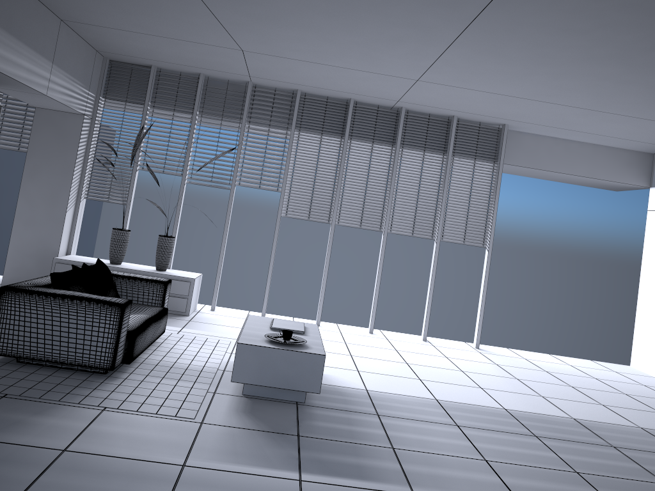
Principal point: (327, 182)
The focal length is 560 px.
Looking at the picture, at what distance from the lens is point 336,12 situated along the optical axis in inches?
182

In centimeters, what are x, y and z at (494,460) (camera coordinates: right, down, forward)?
(107, 178, 361)

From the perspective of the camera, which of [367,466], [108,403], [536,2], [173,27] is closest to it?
[367,466]

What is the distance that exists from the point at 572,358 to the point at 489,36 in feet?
17.3

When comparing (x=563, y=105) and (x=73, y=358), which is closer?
(x=73, y=358)

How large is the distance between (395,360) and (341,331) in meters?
1.30

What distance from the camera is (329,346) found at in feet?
20.5

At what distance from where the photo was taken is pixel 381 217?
767 centimetres

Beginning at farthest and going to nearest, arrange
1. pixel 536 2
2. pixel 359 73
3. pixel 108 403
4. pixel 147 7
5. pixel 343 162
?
pixel 343 162
pixel 359 73
pixel 147 7
pixel 536 2
pixel 108 403

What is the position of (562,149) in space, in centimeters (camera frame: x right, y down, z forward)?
(337, -48, 809)

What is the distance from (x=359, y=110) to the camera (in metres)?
7.74

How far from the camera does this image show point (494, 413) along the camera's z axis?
463cm

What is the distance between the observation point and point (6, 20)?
4986 millimetres

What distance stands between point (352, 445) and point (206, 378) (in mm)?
1416

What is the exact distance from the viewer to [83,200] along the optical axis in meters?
7.37

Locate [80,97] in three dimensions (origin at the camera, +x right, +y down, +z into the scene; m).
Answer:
(-3.01, -1.04, 6.86)

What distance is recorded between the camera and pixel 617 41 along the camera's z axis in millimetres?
4332

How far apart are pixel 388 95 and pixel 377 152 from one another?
89 centimetres

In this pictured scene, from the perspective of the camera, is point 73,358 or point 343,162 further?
point 343,162

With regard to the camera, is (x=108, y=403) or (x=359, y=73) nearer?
(x=108, y=403)

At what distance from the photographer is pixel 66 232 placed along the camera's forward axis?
7.09 metres

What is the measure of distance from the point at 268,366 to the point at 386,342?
3.16 meters

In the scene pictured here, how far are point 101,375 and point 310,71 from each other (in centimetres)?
393
